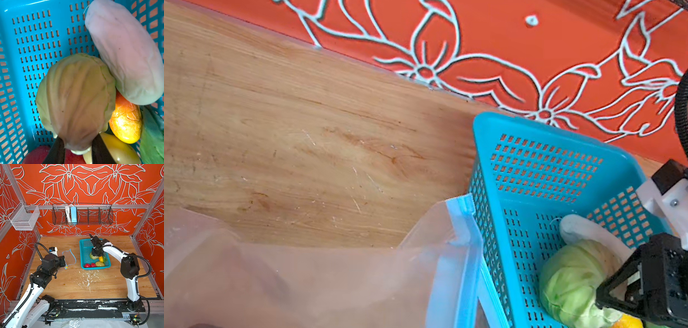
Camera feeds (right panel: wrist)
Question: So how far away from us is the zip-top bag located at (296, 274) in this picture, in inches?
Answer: I'd say 14.1 inches.

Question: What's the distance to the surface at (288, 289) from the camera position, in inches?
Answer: 13.7 inches from the camera.

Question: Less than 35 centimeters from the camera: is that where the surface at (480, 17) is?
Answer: No.

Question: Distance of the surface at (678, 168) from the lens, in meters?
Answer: Roughly 0.338 meters from the viewpoint.

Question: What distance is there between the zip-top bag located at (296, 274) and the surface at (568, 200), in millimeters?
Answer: Roughly 384 millimeters.

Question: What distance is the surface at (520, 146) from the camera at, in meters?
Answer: Estimated at 0.468 meters.

